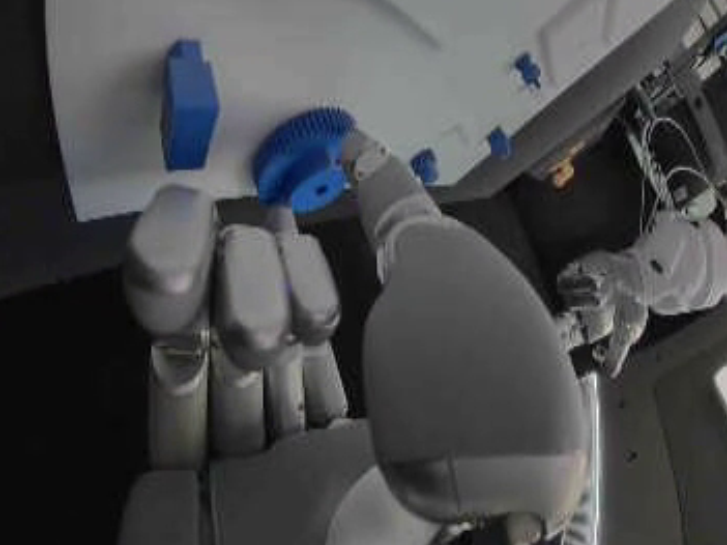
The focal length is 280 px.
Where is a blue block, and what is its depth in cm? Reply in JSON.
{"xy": [185, 104], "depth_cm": 5.7}
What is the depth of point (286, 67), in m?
0.093
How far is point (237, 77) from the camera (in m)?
0.086
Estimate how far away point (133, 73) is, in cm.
6.1
